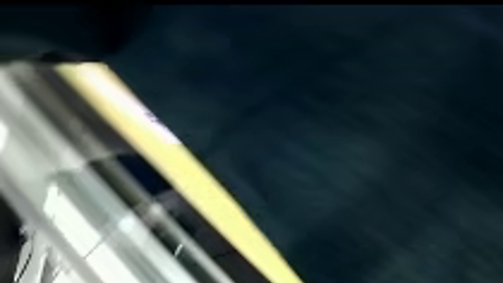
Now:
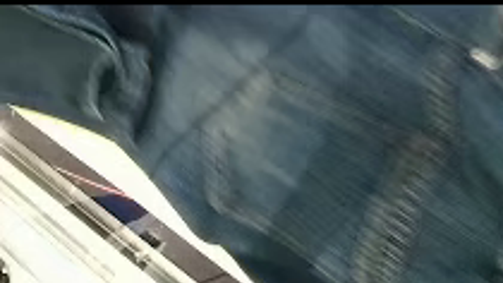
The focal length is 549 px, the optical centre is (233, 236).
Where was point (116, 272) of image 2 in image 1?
[138, 249]
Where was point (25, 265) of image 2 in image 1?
[44, 228]
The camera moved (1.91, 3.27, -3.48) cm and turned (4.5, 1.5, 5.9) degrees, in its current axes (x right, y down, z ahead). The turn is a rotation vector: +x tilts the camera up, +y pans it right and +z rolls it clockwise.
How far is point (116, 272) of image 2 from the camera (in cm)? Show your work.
In image 1: (138, 249)
Lens distortion: small
With the camera's turn undone = (138, 249) rotated by (-4.5, -1.5, -5.9) degrees = (127, 303)
Disparity in y = 303 - 272 = 31 px
Pixels from centre = 303 - 236 = 67 px
Depth = (focal length · move down - pixels from centre · move ahead) / disparity = (549 · 3.27 - 67 · (-3.48)) / 31 = (1795.23 - (-233.16)) / 31 = 2028.39 / 31 = 65.4 cm
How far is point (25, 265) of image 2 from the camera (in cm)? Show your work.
In image 1: (44, 228)
Lens distortion: small
With the camera's turn undone = (44, 228) rotated by (-4.5, -1.5, -5.9) degrees = (30, 292)
Disparity in y = 292 - 265 = 27 px
Pixels from centre = 292 - 236 = 56 px
Depth = (focal length · move down - pixels from centre · move ahead) / disparity = (549 · 3.27 - 56 · (-3.48)) / 27 = (1795.23 - (-194.88)) / 27 = 1990.11 / 27 = 73.7 cm
